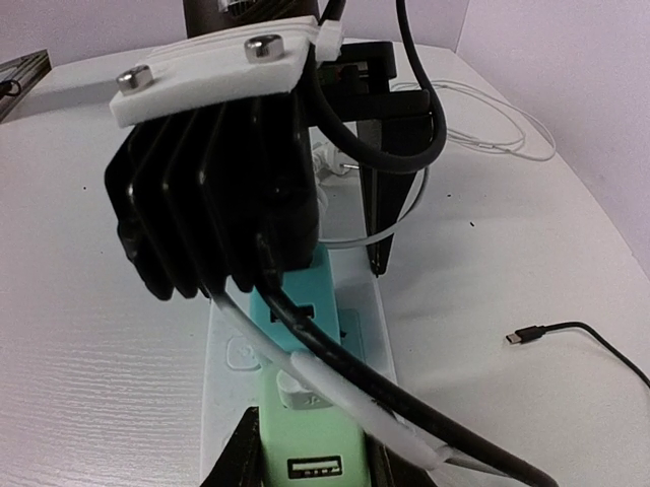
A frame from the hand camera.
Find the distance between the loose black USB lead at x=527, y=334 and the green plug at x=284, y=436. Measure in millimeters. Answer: 172 millimetres
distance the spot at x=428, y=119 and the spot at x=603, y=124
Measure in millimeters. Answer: 332 millimetres
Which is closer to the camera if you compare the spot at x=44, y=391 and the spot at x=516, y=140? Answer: the spot at x=44, y=391
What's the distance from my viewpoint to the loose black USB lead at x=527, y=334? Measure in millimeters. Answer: 182 millimetres
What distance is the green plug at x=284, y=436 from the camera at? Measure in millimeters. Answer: 77 millimetres
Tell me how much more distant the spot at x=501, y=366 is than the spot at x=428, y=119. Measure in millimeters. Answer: 52 millimetres
